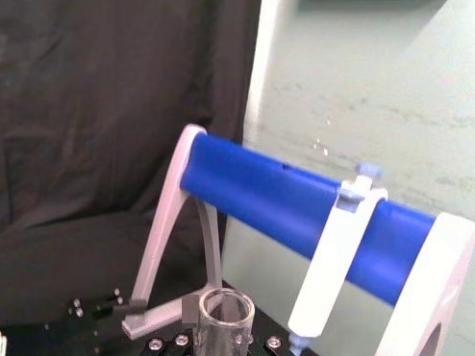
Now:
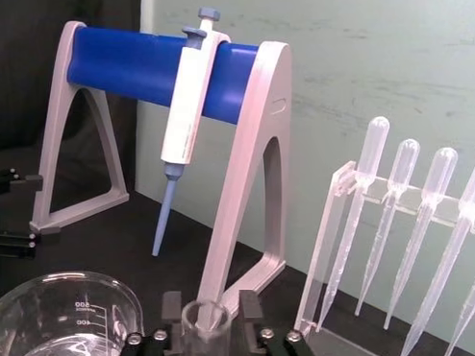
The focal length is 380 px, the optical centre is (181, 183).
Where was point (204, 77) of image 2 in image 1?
[355, 244]
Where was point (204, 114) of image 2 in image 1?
[348, 279]
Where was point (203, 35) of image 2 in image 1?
[361, 199]
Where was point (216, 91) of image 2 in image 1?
[367, 256]
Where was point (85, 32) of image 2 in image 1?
[205, 140]
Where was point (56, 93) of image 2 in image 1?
[167, 198]
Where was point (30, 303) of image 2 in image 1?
out of view
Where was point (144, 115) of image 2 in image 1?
hidden
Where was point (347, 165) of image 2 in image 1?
out of view
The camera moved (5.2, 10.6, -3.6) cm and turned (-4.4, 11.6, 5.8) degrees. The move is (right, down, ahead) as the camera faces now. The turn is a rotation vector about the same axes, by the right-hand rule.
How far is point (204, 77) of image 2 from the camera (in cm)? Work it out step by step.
In image 1: (355, 244)
Lens distortion: small
With the camera's turn undone = (355, 244) rotated by (4.4, -11.6, -5.8) degrees = (271, 198)
Shift in y = 198 - 77 = 121 px
Pixels from centre = 198 - 183 = 15 px
Depth = (focal length * move down - pixels from centre * move ahead) / shift = (380 * 10.6 - 15 * (-3.6)) / 121 = (4028 - (-54)) / 121 = 4082 / 121 = 33.7 cm
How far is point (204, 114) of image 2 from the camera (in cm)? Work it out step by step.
In image 1: (348, 279)
Lens distortion: small
With the camera's turn undone = (348, 279) rotated by (4.4, -11.6, -5.8) degrees = (268, 231)
Shift in y = 231 - 114 = 117 px
Pixels from centre = 231 - 183 = 48 px
Depth = (focal length * move down - pixels from centre * move ahead) / shift = (380 * 10.6 - 48 * (-3.6)) / 117 = (4028 - (-172.8)) / 117 = 4200.8 / 117 = 35.9 cm
